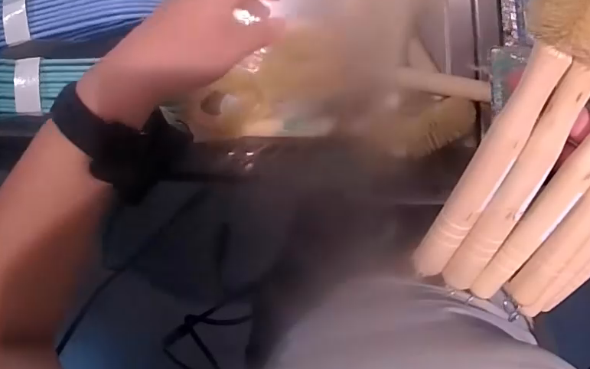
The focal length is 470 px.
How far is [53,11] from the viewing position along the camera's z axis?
42.2 cm

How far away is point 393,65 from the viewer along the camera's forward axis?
1.412 ft

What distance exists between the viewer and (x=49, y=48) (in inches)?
17.06

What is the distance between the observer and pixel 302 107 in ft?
1.555

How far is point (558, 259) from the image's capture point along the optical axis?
0.764 feet

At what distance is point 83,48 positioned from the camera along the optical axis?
0.450 metres

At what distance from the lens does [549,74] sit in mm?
189

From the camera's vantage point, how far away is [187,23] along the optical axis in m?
0.272

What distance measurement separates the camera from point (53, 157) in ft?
0.819
